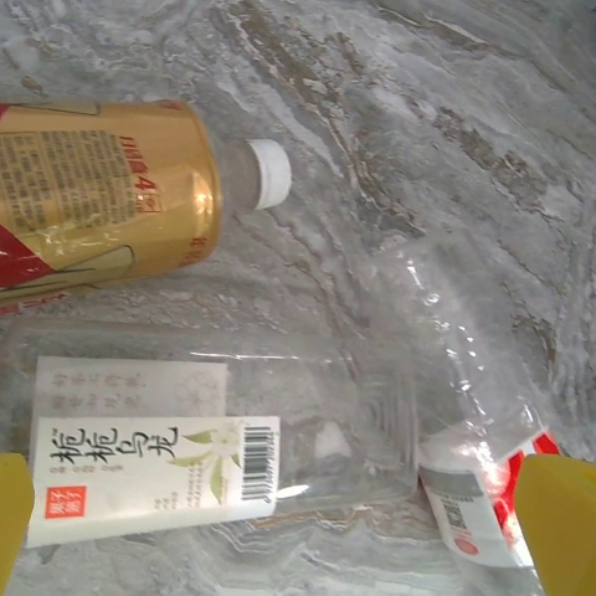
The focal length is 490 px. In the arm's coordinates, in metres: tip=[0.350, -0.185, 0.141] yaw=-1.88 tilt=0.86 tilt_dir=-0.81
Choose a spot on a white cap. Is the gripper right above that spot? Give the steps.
White cap: at (272, 155)
Where the gripper would land: (161, 464)
Gap right in the picture ≈ 0.039 m
Gap up in the picture ≈ 0.122 m
Picture right, in the arm's axes = (cos(yaw), sin(yaw)) = (cos(-1.88), sin(-1.88)) = (-0.304, -0.953)
Picture up, in the arm's axes = (-sin(yaw), cos(yaw)) = (0.953, -0.304)
Move = gap right × picture right + gap up × picture up = 0.039 × (-0.304, -0.953) + 0.122 × (0.953, -0.304) = (0.104, -0.074) m
Goal = tip + move = (0.350, -0.185) + (0.104, -0.074) = (0.454, -0.259) m
Length of the move = √(0.104² + (-0.074)²) = 0.128 m
Lined up (within 0.02 m)? 0.128 ≥ 0.02, so no
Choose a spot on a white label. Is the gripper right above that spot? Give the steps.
White label: at (112, 477)
Where the gripper would land: (161, 464)
Gap right in the picture ≈ -0.015 m
Gap up in the picture ≈ -0.004 m
Picture right, in the arm's axes = (cos(yaw), sin(yaw)) = (cos(-1.88), sin(-1.88)) = (-0.304, -0.953)
Picture up, in the arm's axes = (-sin(yaw), cos(yaw)) = (0.953, -0.304)
Move = gap right × picture right + gap up × picture up = -0.015 × (-0.304, -0.953) + (-0.004) × (0.953, -0.304) = (0.001, 0.016) m
Goal = tip + move = (0.350, -0.185) + (0.001, 0.016) = (0.351, -0.169) m
Length of the move = √(0.001² + 0.016²) = 0.016 m
Lined up (within 0.02 m)? 0.016 < 0.02, so yes
